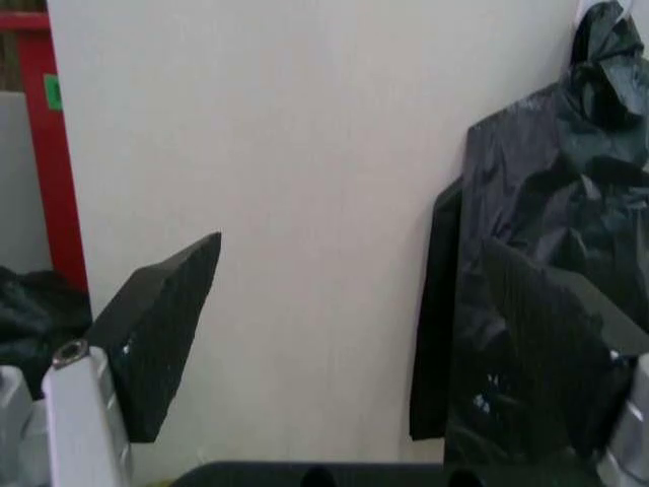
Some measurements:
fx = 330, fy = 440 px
<question>How far off is the point at [158, 170] from whoever took this picture, in centimetres?</question>
<answer>about 40.0 cm</answer>
<question>How far off is the point at [472, 151] from whoever took this picture, in centimetres?</question>
<answer>about 38.1 cm</answer>
<question>How far off is the point at [320, 121] from whoever took this picture, in centimetres?</question>
<answer>about 38.4 cm</answer>
